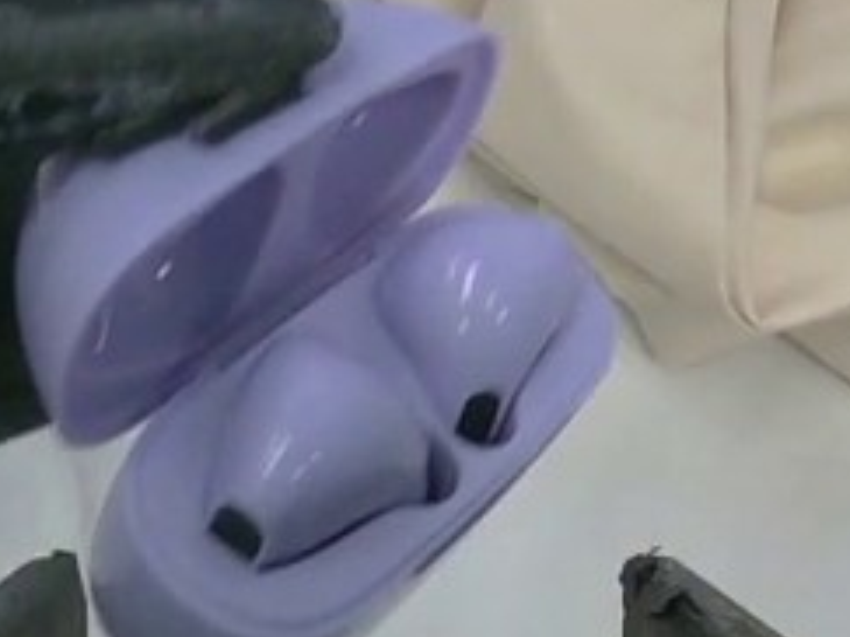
1. How much is the width of the lavender earbud at (477, 299)? Report lengths in millimetres. Roughly is fine. Format: JSON
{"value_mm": 13}
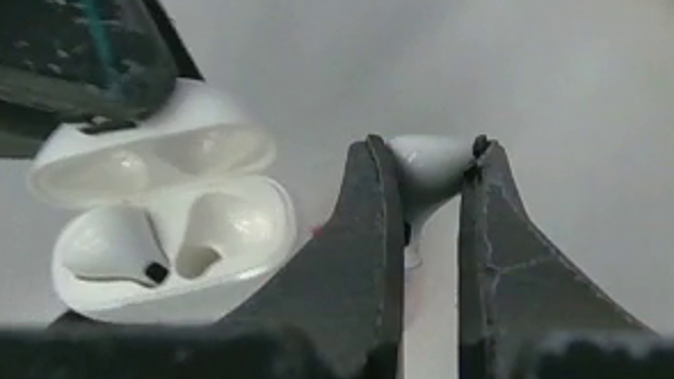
2. How much is the width of the white earbud at (113, 245)? Report lengths in millimetres. Roughly is fine. Format: JSON
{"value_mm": 19}
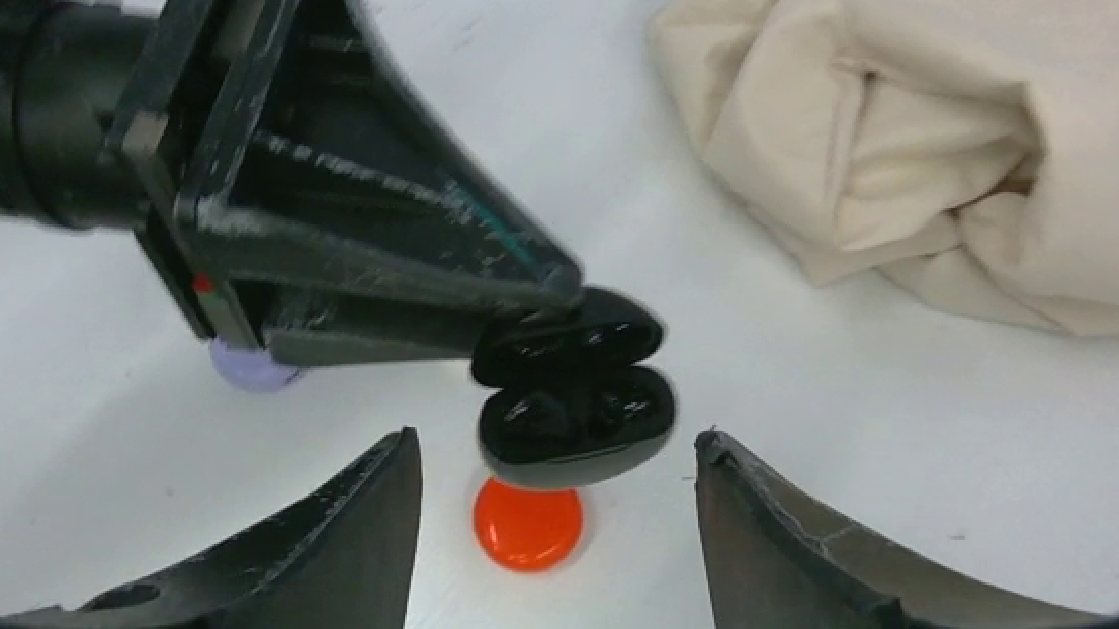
3. How much is the width of the black earbud? Report lengths in millimetres. Roughly is fine. Format: JSON
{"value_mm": 42}
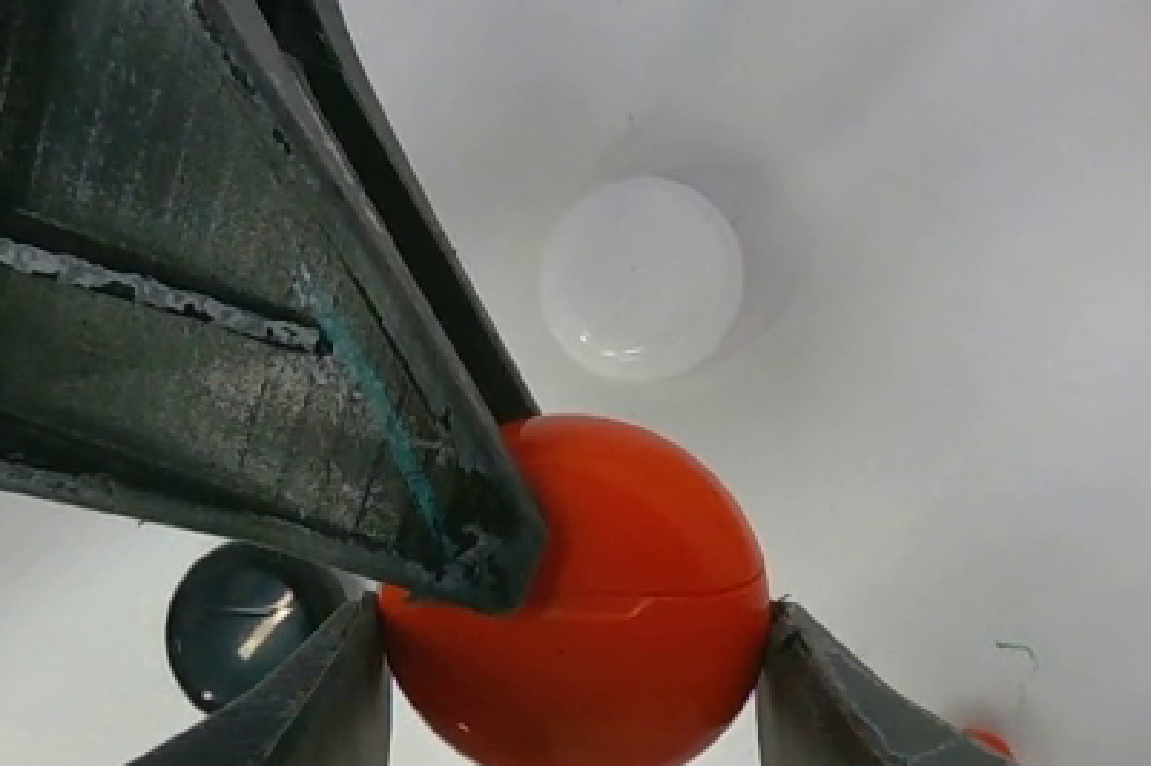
4. How much is the width of the white disc at (641, 265)? Report lengths in millimetres. Roughly is fine. Format: JSON
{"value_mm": 48}
